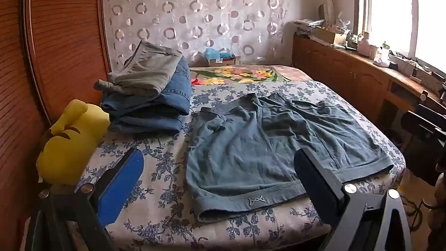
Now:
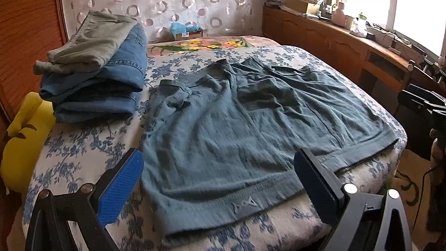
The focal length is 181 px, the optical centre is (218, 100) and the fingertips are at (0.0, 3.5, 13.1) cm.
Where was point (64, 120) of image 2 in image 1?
[121, 130]
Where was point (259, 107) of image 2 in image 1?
[277, 134]
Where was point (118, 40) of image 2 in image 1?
[170, 72]
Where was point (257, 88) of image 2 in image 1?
[277, 120]
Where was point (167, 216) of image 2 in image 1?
[204, 201]
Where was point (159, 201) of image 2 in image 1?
[199, 192]
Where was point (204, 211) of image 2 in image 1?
[229, 202]
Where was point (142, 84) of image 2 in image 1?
[188, 110]
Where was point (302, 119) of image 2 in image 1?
[310, 146]
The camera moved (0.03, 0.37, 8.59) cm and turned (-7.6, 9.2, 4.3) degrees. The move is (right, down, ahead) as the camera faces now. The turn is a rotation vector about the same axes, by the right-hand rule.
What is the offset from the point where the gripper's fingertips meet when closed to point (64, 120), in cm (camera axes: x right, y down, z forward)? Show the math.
Match in image 1: (121, 130)
Lens distortion: too large to triangulate
Depth ≈ 20.0 cm
Right of the camera ≈ -23.3 cm
Down from the camera ≈ 3.0 cm
From the fingertips = (right, down, depth) - fingertips = (-23.3, 3.0, 20.0) - (0.0, 3.5, 13.1) = (-23.3, -0.5, 6.9) cm
Would closing now pinch that exact spot? no
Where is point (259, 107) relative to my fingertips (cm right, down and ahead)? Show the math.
Match in image 1: (277, 134)
Lens distortion: too large to triangulate
Depth ≈ 27.4 cm
Right of the camera ≈ 6.4 cm
Down from the camera ≈ 1.1 cm
From the fingertips = (right, down, depth) - fingertips = (6.4, 1.1, 27.4) - (0.0, 3.5, 13.1) = (6.4, -2.4, 14.3) cm
Would closing now pinch that exact spot? no
